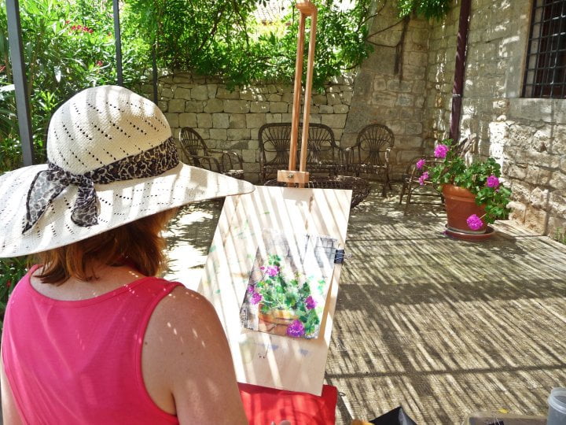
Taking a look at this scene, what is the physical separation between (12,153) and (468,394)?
285cm

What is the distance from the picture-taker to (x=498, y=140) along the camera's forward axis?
17.9 ft

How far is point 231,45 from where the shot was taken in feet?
22.9

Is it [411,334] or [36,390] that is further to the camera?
[411,334]

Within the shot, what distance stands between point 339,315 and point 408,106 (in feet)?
17.7

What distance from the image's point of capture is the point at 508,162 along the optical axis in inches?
208

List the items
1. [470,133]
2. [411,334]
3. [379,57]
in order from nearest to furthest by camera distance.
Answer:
[411,334], [470,133], [379,57]

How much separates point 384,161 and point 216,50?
311 cm

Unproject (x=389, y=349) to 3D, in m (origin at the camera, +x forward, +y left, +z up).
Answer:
(2.62, -0.60, -0.76)

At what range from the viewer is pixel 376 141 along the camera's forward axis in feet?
24.4

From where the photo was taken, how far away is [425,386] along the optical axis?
2.29 metres

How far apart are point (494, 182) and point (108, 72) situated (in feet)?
14.9

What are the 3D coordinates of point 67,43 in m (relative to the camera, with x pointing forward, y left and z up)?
(4.34, 2.00, 1.56)

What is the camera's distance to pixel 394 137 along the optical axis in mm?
7402

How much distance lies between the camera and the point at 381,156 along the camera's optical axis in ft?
24.7

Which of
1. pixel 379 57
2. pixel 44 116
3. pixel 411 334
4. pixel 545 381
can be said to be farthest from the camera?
pixel 379 57

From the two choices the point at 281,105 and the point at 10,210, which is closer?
the point at 10,210

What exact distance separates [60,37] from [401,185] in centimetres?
527

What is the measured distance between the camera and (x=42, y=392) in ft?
2.52

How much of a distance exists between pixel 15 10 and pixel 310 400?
1786 mm

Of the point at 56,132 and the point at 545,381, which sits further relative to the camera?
the point at 545,381

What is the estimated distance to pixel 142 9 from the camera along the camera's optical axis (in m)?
5.84

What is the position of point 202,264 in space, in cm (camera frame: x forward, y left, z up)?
(394, 68, -43)
